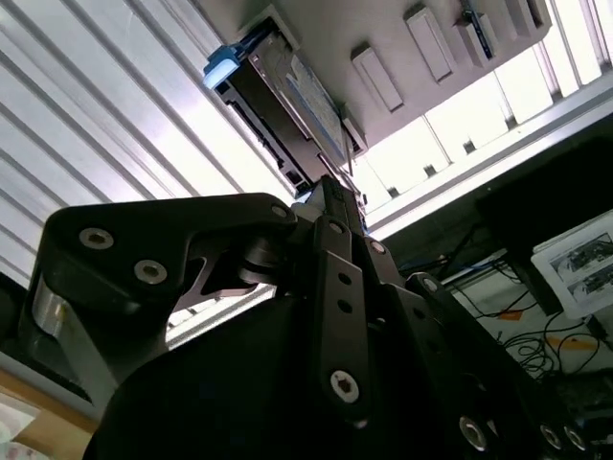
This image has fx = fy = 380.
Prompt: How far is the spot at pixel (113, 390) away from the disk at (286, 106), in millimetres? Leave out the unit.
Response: 141

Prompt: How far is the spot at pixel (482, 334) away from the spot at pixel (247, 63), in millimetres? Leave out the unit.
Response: 139

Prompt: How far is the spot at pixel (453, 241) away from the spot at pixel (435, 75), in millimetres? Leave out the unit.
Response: 1155

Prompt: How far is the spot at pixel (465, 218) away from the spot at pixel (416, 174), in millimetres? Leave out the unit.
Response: 1041

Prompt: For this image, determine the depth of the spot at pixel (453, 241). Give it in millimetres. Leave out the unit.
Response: 1354

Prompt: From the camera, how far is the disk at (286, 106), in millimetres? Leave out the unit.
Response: 177

